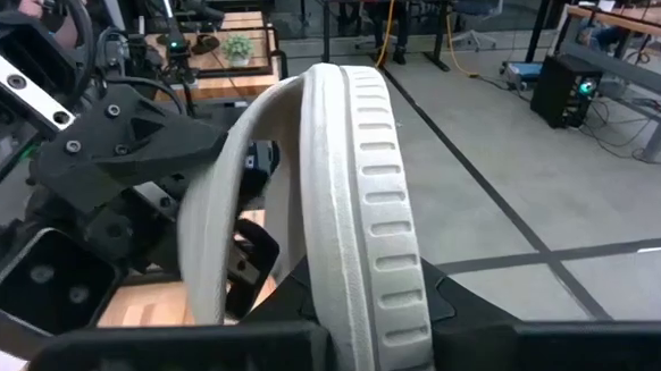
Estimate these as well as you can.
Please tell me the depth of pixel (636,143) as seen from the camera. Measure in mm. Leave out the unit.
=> 2787
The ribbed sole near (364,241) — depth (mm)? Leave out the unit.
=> 67
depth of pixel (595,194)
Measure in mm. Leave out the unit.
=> 2340
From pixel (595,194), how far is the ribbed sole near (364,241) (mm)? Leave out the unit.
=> 2825
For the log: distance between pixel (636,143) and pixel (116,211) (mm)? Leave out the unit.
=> 3575
